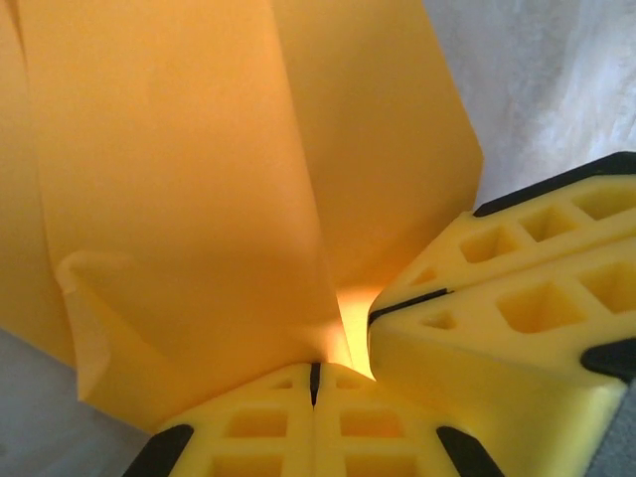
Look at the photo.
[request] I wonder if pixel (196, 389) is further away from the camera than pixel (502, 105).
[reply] no
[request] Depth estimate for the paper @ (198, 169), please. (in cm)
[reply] 6.4 cm.
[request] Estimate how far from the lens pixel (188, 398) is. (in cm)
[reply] Looks like 7.2 cm.
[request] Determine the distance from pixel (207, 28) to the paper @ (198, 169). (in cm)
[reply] About 2.2 cm.
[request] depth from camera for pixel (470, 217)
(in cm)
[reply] 9.0 cm.
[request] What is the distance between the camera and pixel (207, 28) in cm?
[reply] Roughly 6.0 cm from the viewpoint.
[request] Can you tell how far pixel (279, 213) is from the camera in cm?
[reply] It's roughly 7.5 cm from the lens.
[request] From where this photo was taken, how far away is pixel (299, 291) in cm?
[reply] Its depth is about 8.1 cm.
